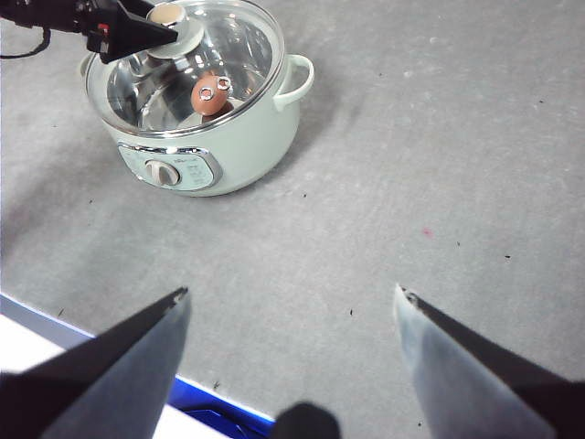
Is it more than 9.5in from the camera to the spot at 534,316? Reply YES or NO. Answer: YES
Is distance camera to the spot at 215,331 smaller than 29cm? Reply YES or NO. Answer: NO
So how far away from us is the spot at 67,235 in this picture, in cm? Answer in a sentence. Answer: From where the picture was taken, the spot at 67,235 is about 54.5cm away.
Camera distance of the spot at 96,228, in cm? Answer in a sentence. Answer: The spot at 96,228 has a depth from the camera of 54.5cm.
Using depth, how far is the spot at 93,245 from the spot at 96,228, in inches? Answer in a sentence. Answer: The spot at 93,245 and the spot at 96,228 sit about 1.0in from each other.
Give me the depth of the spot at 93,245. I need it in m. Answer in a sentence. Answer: In this image, the depth of the spot at 93,245 is roughly 0.533m.
